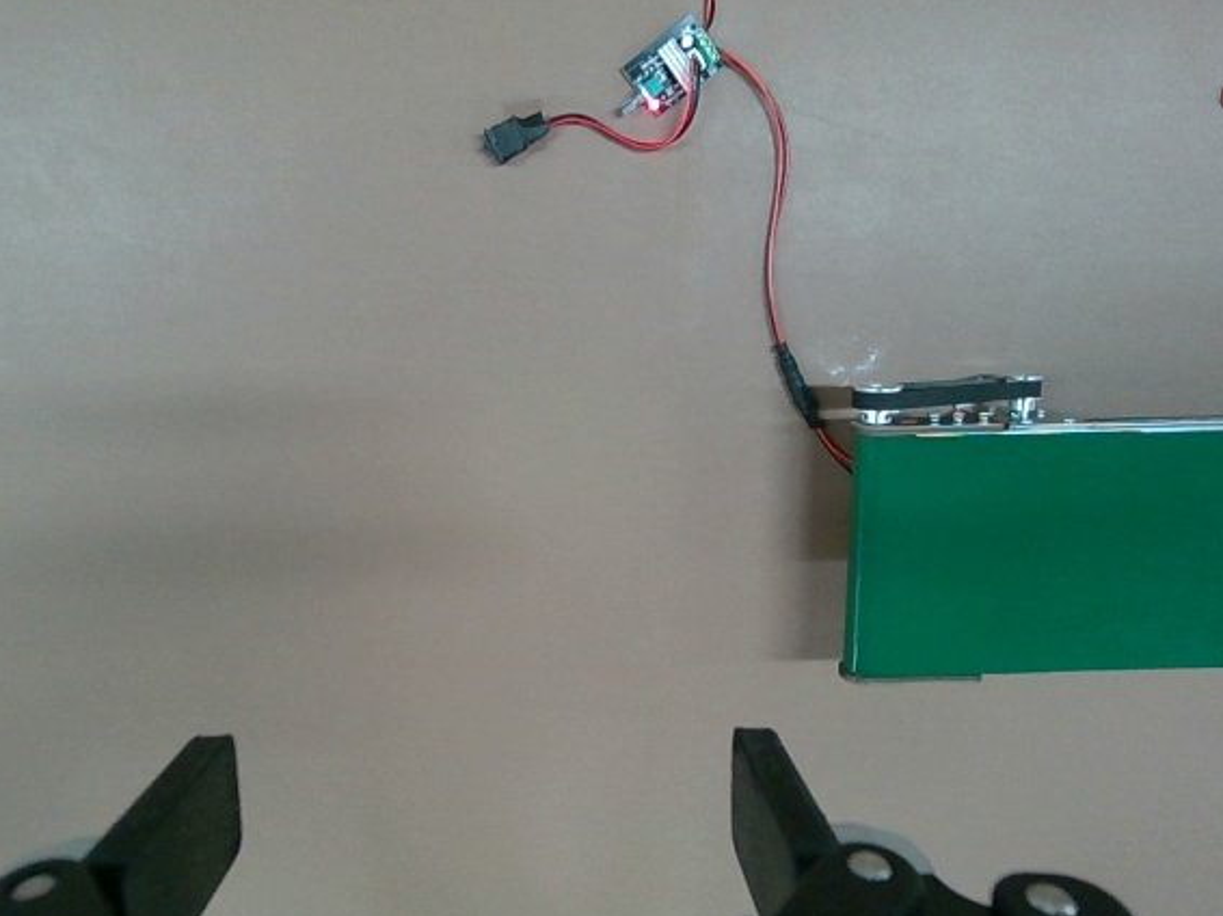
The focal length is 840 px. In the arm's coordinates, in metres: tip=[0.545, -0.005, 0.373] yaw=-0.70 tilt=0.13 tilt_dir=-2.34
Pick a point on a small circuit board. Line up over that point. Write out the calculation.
Small circuit board: at (657, 74)
Where the gripper would land: (531, 404)
Gap right in the image ≈ 0.079 m
Gap up in the image ≈ 0.197 m
Image right, in the arm's axes = (cos(yaw), sin(yaw)) = (cos(-0.70), sin(-0.70)) = (0.765, -0.644)
Image up, in the arm's axes = (-sin(yaw), cos(yaw)) = (0.644, 0.765)
Move = gap right × image right + gap up × image up = 0.079 × (0.765, -0.644) + 0.197 × (0.644, 0.765) = (0.187, 0.100) m
Target = tip + move = (0.545, -0.005) + (0.187, 0.100) = (0.732, 0.095) m
Length of the move = √(0.187² + 0.100²) = 0.212 m
Lined up already (within 0.02 m)? 0.212 ≥ 0.02, so no
